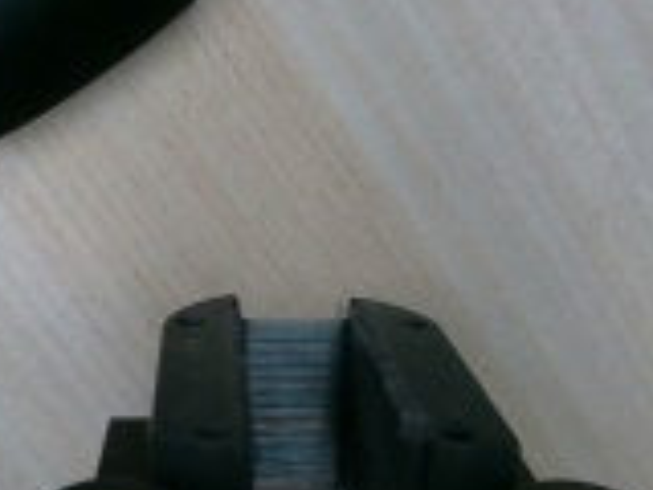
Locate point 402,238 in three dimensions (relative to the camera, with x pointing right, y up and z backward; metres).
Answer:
(0.010, 0.001, -0.130)

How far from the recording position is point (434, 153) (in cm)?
12.9

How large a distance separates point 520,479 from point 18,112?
0.076 metres

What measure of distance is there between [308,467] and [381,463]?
1.5 cm

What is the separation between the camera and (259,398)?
9.5 cm

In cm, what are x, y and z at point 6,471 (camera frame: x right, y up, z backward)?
(-4.7, -3.3, -12.4)

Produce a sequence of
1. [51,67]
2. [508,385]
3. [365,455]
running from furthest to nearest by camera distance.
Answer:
[508,385]
[51,67]
[365,455]

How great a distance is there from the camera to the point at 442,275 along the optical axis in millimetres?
131

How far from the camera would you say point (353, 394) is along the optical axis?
0.095 metres

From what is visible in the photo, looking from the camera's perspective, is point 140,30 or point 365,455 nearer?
point 365,455

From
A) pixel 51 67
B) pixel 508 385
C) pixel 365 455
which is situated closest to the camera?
pixel 365 455

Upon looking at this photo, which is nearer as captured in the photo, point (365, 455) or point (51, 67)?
point (365, 455)

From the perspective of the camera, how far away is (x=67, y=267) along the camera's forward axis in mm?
123

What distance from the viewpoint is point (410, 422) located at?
0.253 feet

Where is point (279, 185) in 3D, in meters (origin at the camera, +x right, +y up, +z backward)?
(-0.007, 0.008, -0.126)

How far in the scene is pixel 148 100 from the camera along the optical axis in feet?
0.402

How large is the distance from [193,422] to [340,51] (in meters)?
0.067

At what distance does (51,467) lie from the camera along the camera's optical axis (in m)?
0.125

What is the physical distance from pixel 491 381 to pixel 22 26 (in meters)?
0.082

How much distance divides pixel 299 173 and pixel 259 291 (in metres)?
0.018

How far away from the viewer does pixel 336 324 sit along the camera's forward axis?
0.110 meters
